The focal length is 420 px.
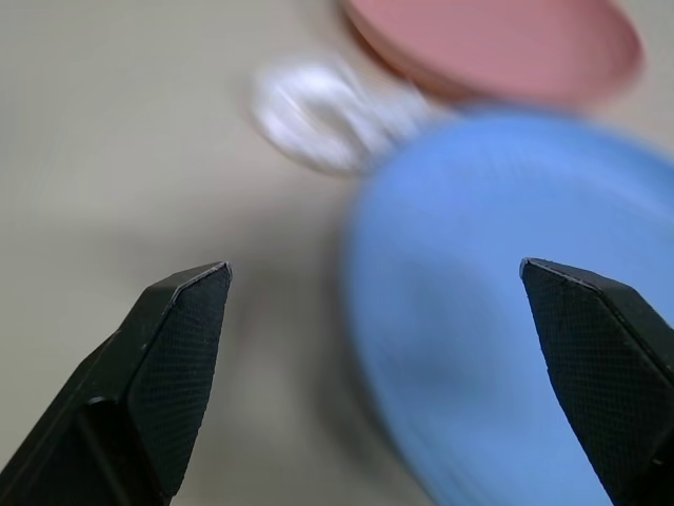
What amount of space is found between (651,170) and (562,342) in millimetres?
171

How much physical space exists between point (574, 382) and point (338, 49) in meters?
0.223

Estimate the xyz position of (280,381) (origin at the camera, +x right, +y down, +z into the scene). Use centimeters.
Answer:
(-1.7, 3.9, 12.9)

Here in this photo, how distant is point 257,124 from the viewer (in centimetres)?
20.1

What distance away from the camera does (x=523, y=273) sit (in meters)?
0.103

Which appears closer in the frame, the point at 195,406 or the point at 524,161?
the point at 195,406

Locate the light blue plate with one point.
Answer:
(504, 306)

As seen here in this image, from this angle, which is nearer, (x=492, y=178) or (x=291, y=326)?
(x=291, y=326)

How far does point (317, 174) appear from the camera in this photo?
18.9 cm

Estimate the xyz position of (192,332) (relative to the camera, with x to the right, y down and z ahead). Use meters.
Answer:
(-0.026, 0.015, 0.078)

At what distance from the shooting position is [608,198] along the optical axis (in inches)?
8.13

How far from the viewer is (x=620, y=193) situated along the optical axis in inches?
8.14

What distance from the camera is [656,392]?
60mm

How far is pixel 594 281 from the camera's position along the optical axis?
7.8cm

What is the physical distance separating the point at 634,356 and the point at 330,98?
0.164 meters

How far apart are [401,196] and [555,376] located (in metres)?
0.094

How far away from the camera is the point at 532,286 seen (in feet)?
0.324

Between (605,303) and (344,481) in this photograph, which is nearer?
(605,303)
